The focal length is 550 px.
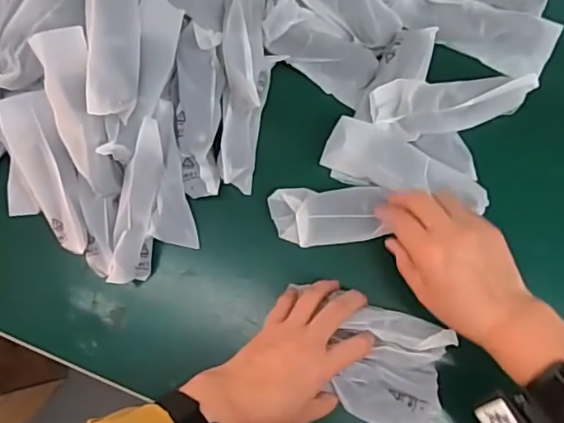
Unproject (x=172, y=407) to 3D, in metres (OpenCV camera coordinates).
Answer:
(-0.081, 0.144, 0.393)

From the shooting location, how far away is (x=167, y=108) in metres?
0.516

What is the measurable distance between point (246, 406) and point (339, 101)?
0.307 m

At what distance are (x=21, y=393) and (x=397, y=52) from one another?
95.9 centimetres

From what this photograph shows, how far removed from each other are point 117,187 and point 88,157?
0.041 meters

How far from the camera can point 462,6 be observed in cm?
53.7

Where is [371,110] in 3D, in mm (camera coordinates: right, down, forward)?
(80, -92, 524)

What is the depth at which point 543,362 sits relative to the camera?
38.5 cm

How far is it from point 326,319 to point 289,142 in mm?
187

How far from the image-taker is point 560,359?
15.04 inches

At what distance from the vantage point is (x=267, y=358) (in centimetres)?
43.9

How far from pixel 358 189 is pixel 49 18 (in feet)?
1.040

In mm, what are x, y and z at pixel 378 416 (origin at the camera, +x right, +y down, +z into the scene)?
(78, 172, 460)

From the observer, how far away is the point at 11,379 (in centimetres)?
101.9

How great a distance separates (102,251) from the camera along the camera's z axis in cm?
50.6

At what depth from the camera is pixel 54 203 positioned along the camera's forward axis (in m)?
0.507

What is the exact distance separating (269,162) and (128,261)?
168 millimetres

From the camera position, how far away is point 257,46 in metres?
0.510
